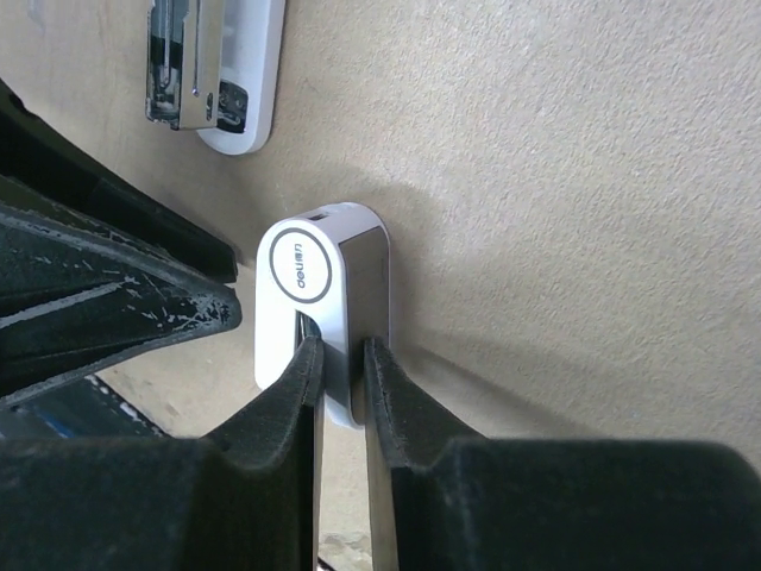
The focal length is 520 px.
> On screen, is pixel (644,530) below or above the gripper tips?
below
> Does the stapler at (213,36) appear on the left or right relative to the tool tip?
left
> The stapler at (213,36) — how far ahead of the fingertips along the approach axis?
about 5.8 cm
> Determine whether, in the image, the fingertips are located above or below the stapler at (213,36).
below
